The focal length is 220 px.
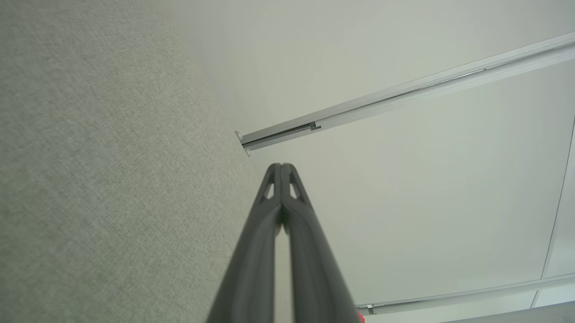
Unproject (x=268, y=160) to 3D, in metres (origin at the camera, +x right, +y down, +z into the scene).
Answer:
(-0.062, 0.018, 0.792)

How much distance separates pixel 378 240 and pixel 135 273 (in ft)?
3.017

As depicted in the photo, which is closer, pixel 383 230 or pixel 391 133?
pixel 391 133

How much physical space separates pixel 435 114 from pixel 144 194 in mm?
753

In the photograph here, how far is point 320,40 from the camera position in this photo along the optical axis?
0.599 meters

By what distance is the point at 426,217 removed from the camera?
2.634 feet

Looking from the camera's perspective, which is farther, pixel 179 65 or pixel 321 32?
pixel 321 32

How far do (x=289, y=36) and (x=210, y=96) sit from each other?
0.370m

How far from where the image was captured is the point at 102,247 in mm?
144

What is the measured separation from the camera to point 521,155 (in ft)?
2.111

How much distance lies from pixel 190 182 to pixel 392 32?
62.2 centimetres

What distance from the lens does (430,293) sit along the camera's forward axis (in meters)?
0.957

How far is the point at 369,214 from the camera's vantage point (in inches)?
33.17

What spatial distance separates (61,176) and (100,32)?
13.9 centimetres

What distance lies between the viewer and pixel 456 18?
0.538 metres

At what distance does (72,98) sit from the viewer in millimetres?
152

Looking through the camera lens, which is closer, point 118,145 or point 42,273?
point 42,273

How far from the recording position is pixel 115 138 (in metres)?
0.176

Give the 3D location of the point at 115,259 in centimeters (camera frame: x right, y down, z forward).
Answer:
(-11.9, 7.3, 14.9)

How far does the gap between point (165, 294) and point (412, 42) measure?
72.6 cm

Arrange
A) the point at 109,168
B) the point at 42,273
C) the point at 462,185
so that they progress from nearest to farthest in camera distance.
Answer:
the point at 42,273 → the point at 109,168 → the point at 462,185

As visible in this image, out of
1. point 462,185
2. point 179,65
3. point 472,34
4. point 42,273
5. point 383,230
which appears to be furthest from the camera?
point 383,230

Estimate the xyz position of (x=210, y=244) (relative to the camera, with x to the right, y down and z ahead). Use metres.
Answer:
(-0.083, 0.098, 0.242)
